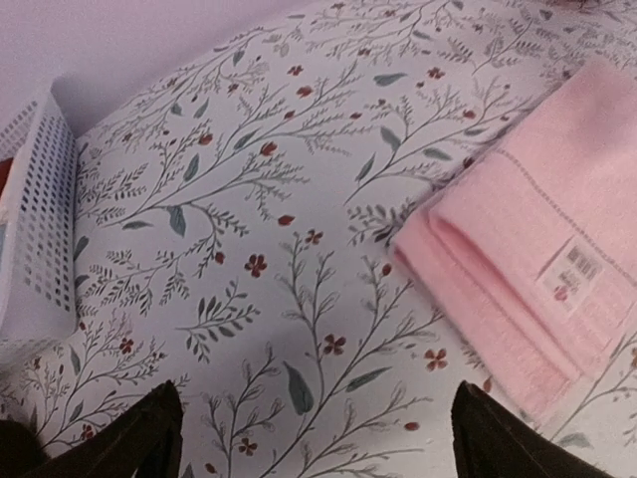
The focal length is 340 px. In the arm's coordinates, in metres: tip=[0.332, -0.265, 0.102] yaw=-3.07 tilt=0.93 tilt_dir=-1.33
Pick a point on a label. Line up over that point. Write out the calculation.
Label: at (573, 269)
Spot straight below the gripper: (355, 398)
Error right in the image: about 0.140 m
Error up in the image: about 0.058 m
Image right, in the arm's axes = (cos(yaw), sin(yaw)) = (cos(-3.07), sin(-3.07)) = (-0.997, -0.072)
Image up, in the arm's axes = (-sin(yaw), cos(yaw)) = (0.072, -0.997)
Move = error right * image right + error up * image up = 0.140 * (-0.997, -0.072) + 0.058 * (0.072, -0.997) = (-0.135, -0.068) m
Target = tip + move = (0.332, -0.265) + (-0.135, -0.068) = (0.197, -0.333) m
Length of the move = sqrt((-0.135)^2 + (-0.068)^2) = 0.151 m
Already lined up (within 0.02 m)? 0.151 >= 0.02, so no
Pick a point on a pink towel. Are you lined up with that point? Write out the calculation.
Pink towel: at (523, 249)
Spot straight below the gripper: (355, 398)
Error right in the image: about 0.107 m
Error up in the image: about 0.075 m
Image right, in the arm's axes = (cos(yaw), sin(yaw)) = (cos(-3.07), sin(-3.07)) = (-0.997, -0.072)
Image up, in the arm's axes = (-sin(yaw), cos(yaw)) = (0.072, -0.997)
Move = error right * image right + error up * image up = 0.107 * (-0.997, -0.072) + 0.075 * (0.072, -0.997) = (-0.101, -0.082) m
Target = tip + move = (0.332, -0.265) + (-0.101, -0.082) = (0.231, -0.347) m
Length of the move = sqrt((-0.101)^2 + (-0.082)^2) = 0.130 m
Lined up (within 0.02 m)? 0.130 >= 0.02, so no
